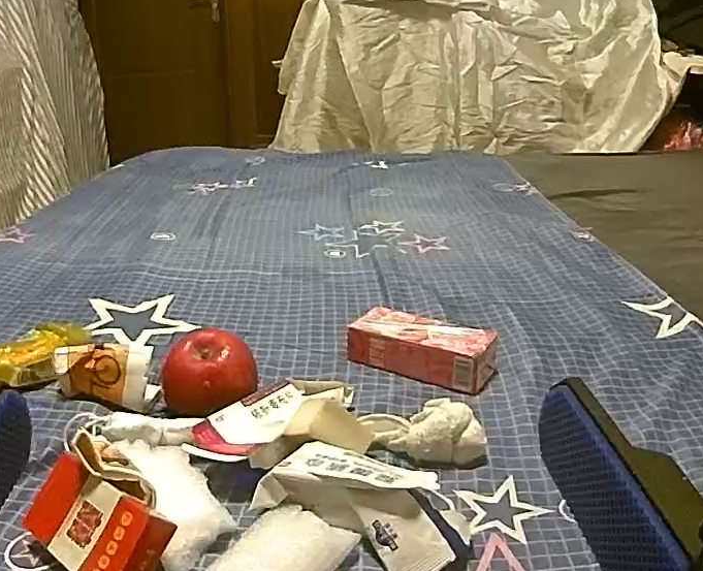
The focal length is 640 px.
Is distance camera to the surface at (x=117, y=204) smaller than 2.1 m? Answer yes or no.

Yes

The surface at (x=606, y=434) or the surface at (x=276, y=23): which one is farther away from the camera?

surface at (x=276, y=23)

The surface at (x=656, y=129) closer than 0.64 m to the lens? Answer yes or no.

No

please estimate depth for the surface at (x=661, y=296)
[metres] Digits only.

0.69

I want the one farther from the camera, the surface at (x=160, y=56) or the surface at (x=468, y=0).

surface at (x=160, y=56)

